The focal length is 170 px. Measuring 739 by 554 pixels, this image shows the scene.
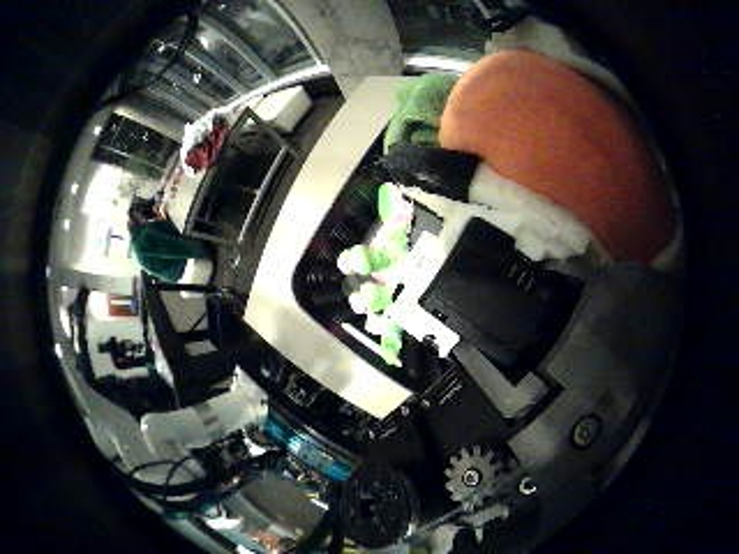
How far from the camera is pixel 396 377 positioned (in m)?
0.194

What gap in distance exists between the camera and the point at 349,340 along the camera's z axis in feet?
0.734

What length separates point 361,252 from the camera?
22.8 centimetres

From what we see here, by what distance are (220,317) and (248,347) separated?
604 mm

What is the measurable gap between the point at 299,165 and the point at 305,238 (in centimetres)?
137.5

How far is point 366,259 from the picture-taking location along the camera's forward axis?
0.745 feet

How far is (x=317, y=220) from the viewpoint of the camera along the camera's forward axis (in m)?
0.401

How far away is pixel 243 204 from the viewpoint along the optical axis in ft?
4.894

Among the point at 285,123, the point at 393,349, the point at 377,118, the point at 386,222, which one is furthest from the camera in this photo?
the point at 285,123

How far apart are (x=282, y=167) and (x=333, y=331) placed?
178.1 cm

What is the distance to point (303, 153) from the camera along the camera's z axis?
4.435 ft

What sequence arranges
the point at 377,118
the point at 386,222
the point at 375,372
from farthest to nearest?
the point at 377,118
the point at 375,372
the point at 386,222

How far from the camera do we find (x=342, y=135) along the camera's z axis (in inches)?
15.92

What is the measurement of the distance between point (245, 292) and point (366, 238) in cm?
152.1

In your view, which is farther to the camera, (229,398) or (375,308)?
(229,398)

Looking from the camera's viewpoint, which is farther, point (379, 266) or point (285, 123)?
point (285, 123)

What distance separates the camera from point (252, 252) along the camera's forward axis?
1399 millimetres

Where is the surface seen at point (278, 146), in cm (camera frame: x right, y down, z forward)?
(-92.3, -132.1, 143.3)

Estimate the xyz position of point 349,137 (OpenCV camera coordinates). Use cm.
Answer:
(-4.6, -37.0, 39.7)

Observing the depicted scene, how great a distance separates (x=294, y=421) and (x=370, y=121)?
0.804m

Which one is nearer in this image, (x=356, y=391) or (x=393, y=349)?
(x=393, y=349)

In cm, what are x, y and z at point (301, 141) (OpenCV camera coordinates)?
(-64.0, -128.5, 138.5)

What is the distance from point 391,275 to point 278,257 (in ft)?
1.067
